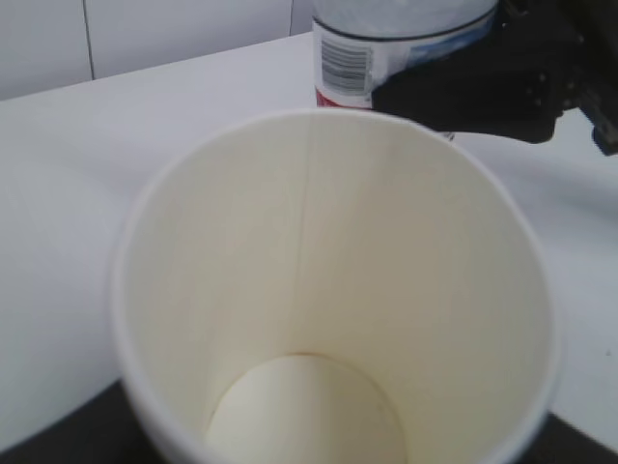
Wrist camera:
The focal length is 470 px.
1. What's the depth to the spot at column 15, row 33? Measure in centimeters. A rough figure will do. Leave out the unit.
36
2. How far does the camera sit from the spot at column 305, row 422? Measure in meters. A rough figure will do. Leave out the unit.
0.15
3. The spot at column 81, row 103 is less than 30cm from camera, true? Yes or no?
No.
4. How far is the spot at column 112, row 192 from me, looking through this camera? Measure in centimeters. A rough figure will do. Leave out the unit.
28
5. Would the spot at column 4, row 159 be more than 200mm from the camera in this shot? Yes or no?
Yes.
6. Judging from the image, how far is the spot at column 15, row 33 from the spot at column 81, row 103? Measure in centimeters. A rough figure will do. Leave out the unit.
7
